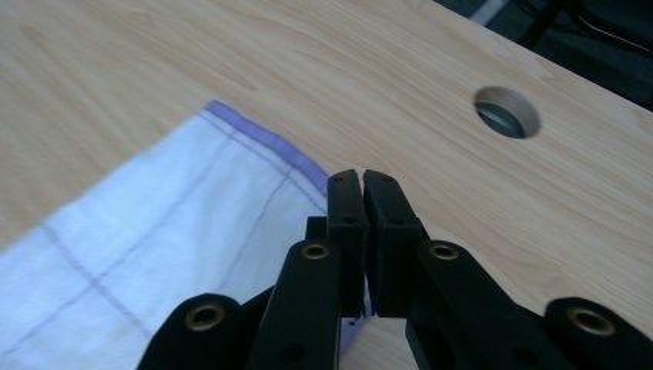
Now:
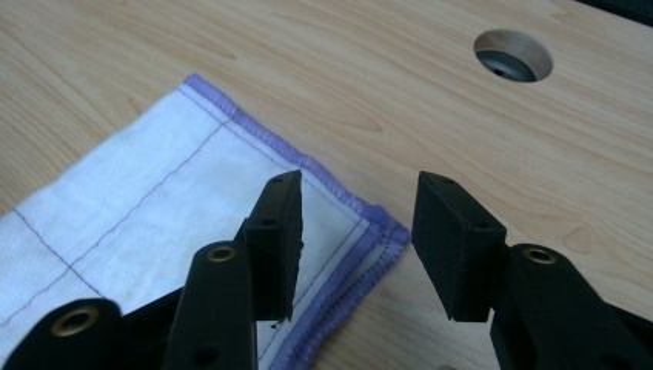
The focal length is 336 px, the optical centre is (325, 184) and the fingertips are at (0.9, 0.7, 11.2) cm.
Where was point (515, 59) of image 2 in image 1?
[508, 114]
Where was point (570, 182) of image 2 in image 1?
[551, 235]
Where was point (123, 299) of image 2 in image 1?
[145, 316]
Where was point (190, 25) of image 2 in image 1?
[214, 53]
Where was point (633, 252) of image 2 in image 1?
[600, 301]
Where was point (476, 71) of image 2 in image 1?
[475, 124]
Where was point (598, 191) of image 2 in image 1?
[574, 245]
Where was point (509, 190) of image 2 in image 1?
[498, 238]
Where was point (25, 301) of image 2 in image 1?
[50, 313]
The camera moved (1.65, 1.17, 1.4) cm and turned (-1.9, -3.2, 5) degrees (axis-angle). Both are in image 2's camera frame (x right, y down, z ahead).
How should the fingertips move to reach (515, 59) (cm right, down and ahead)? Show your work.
In image 1: (508, 114)
Lens distortion: small
With the camera's turn undone = (508, 114) rotated by (1.9, 3.2, -5) degrees = (527, 83)
Parallax in y = 83 - 59 = 24 px
Pixels from centre = 83 - 184 = -101 px
Depth = (focal length * move down - pixels from centre * move ahead) / parallax = (336 * 1.17 - (-101) * 1.4) / 24 = (393.12 - (-141.4)) / 24 = 534.52 / 24 = 22.3 cm
Right of the camera = (x - centre x) * depth / focal length = (515 - 325) * 22.3 / 336 = 12.6 cm
Down from the camera = (y - centre y) * depth / focal length = (59 - 184) * 22.3 / 336 = -8.3 cm
Offset = (right, down, depth) - fingertips = (12.6, -8.3, 22.3) - (0.9, 0.7, 11.2) = (11.7, -9.0, 11.1) cm
Is that point where the fingertips would close? no
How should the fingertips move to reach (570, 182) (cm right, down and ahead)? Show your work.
In image 1: (551, 235)
Lens distortion: small
With the camera's turn undone = (551, 235) rotated by (1.9, 3.2, -5) degrees = (582, 204)
Parallax in y = 204 - 182 = 22 px
Pixels from centre = 204 - 184 = 20 px
Depth = (focal length * move down - pixels from centre * move ahead) / parallax = (336 * 1.17 - 20 * 1.4) / 22 = (393.12 - 28) / 22 = 365.12 / 22 = 16.6 cm
Right of the camera = (x - centre x) * depth / focal length = (570 - 325) * 16.6 / 336 = 12.1 cm
Down from the camera = (y - centre y) * depth / focal length = (182 - 184) * 16.6 / 336 = -0.1 cm
Offset = (right, down, depth) - fingertips = (12.1, -0.1, 16.6) - (0.9, 0.7, 11.2) = (11.2, -0.8, 5.4) cm
Is that point where the fingertips would close? no
